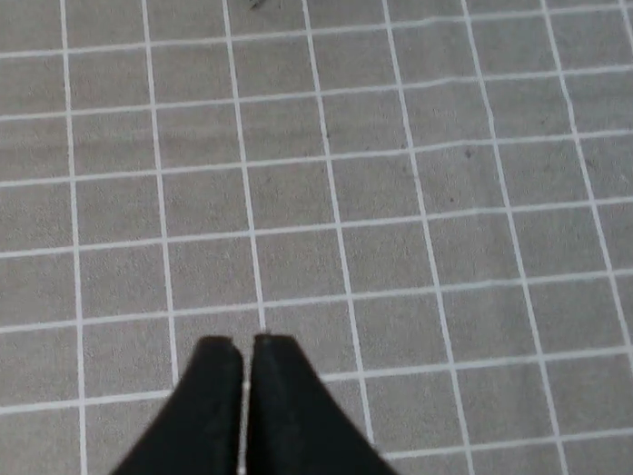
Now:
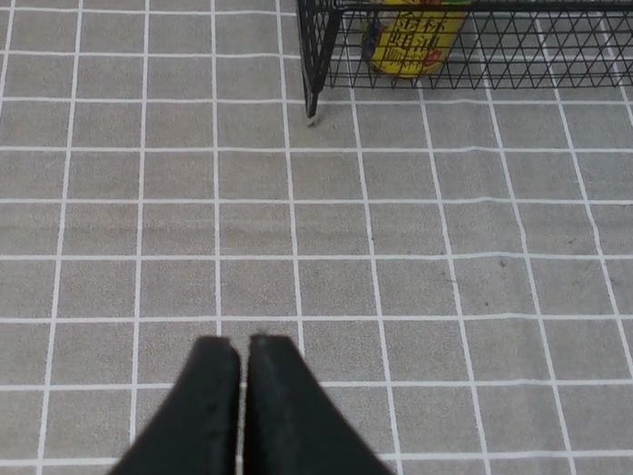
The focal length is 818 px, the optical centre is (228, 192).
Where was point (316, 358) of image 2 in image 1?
[273, 275]
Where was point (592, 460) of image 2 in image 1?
[565, 362]
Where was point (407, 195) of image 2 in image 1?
[363, 82]
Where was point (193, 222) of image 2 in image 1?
[129, 133]
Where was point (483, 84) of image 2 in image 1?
out of view
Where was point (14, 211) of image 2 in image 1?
out of view
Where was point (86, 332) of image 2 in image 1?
[22, 267]
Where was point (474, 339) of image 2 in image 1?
[439, 240]
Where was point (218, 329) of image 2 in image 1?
[165, 254]
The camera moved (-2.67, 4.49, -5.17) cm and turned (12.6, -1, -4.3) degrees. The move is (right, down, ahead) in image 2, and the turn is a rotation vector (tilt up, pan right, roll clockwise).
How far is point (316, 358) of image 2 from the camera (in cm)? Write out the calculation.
In image 1: (273, 275)
Lens distortion: small
Corrected for the turn = (273, 275) rotated by (-12.6, 1, 4.3) degrees = (276, 468)
Disparity in y = 468 - 358 = 110 px
Pixels from centre = 468 - 192 = 276 px
Depth = (focal length * move down - pixels from centre * move ahead) / disparity = (818 * 4.49 - 276 * (-5.17)) / 110 = (3672.82 - (-1426.92)) / 110 = 5099.74 / 110 = 46.4 cm
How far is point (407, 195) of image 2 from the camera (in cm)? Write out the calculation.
In image 1: (363, 82)
Lens distortion: small
Corrected for the turn = (363, 82) rotated by (-12.6, 1, 4.3) degrees = (378, 273)
Disparity in y = 273 - 195 = 78 px
Pixels from centre = 273 - 192 = 81 px
Depth = (focal length * move down - pixels from centre * move ahead) / disparity = (818 * 4.49 - 81 * (-5.17)) / 78 = (3672.82 - (-418.77)) / 78 = 4091.59 / 78 = 52.5 cm
